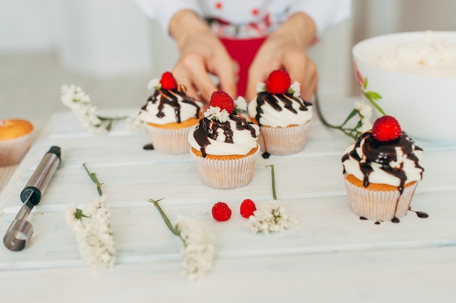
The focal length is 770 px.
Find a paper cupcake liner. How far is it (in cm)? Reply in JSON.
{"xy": [379, 202], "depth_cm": 69.2}
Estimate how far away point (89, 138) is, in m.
0.928
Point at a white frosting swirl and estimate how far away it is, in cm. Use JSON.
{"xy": [377, 167], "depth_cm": 68.0}
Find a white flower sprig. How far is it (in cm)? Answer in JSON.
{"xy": [93, 230], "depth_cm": 65.5}
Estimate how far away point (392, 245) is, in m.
0.662
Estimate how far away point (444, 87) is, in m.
0.795
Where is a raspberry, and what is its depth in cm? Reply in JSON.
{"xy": [278, 81], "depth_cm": 82.4}
